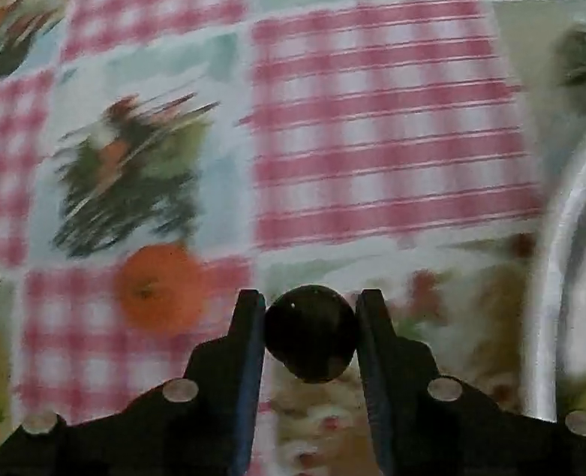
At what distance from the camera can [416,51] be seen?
205 millimetres

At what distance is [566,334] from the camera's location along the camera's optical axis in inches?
6.12

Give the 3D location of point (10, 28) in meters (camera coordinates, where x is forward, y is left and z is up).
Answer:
(0.269, 0.213, 0.149)

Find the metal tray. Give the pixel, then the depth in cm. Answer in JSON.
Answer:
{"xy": [563, 211], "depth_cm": 14.2}

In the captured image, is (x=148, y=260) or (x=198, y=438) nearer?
(x=198, y=438)

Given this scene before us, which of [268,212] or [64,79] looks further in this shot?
[64,79]

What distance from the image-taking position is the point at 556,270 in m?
0.137

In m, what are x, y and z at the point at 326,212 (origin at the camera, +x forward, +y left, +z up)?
(0.192, -0.014, 0.010)

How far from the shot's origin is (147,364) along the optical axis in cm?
18.8

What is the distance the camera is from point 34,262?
0.212 metres

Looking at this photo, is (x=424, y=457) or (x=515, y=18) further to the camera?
(x=515, y=18)

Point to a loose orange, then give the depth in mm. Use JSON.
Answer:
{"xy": [163, 287], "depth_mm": 165}

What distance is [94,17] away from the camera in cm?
25.2

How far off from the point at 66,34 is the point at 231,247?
0.627ft

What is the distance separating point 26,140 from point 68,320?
0.114 metres

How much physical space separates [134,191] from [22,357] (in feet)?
0.344

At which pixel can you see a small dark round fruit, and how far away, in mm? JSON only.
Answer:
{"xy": [311, 331], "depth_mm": 112}

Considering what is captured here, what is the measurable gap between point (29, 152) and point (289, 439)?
0.678ft

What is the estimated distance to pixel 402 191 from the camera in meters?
0.189

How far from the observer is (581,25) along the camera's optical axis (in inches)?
7.61
